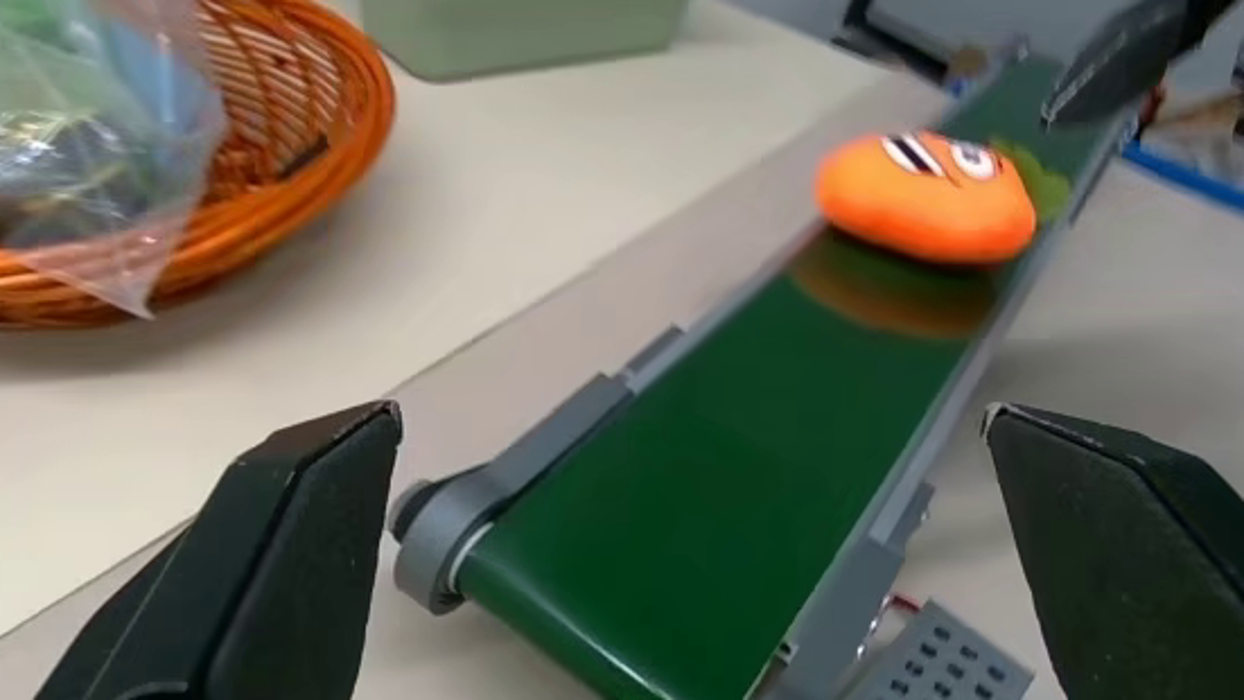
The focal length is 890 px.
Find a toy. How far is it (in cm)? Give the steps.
Pixel: (926, 195)
Endpoints: (819, 170), (1038, 224)
Apparent size = √((1038 − 819)² + (224 − 170)²) = 226 px
Actual size ≈ 9.3 cm
Depth = focal length × actual size ÷ apparent size = 890 × 9.3 ÷ 226 = 36.6 cm
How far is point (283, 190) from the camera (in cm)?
33.0
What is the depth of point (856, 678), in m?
0.27
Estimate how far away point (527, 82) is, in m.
0.58
